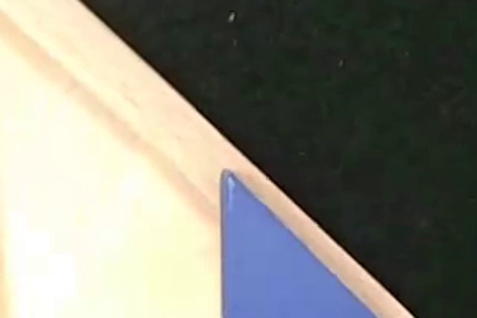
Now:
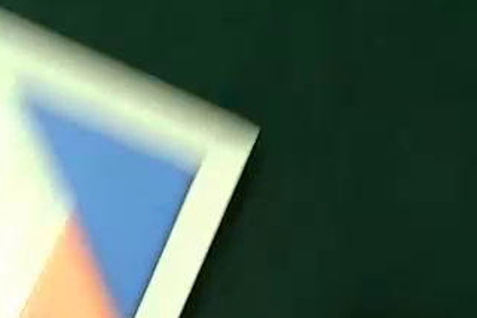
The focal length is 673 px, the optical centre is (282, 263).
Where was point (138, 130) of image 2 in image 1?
[320, 252]
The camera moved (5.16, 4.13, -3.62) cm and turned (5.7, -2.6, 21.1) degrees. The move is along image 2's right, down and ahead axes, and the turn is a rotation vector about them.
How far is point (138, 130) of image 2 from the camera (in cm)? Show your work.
Match in image 1: (320, 252)
Lens distortion: small
Without the rotation = (320, 252) rotated by (-5.7, 2.6, -21.1) degrees = (356, 299)
Shift in x = 356 - 138 = 218 px
Pixels from centre = 356 - 282 = 74 px
Depth = (focal length * move right - pixels from centre * move ahead) / shift = (673 * 5.16 - 74 * (-3.62)) / 218 = (3472.68 - (-267.88)) / 218 = 3740.56 / 218 = 17.2 cm
